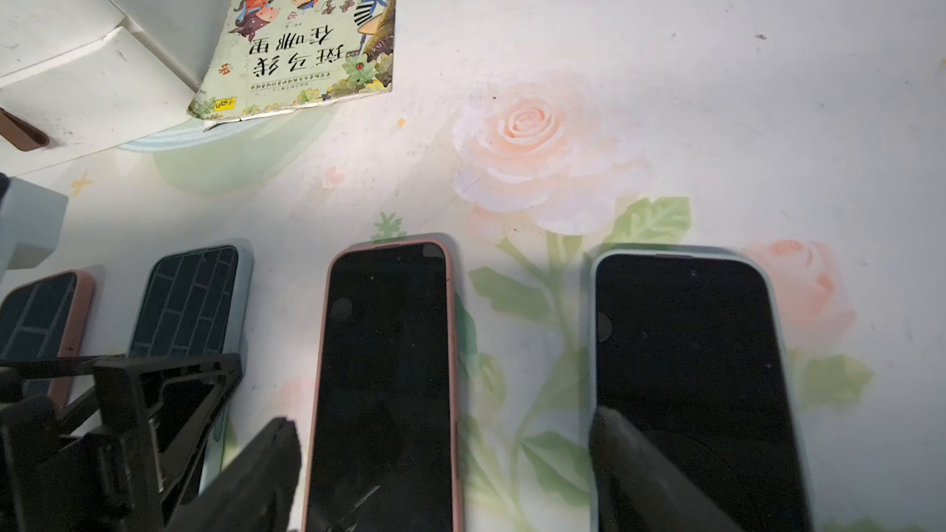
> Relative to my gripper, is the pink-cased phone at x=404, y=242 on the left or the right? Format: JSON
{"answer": "left"}
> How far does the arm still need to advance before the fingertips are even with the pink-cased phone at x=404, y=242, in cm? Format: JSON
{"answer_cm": 12.9}
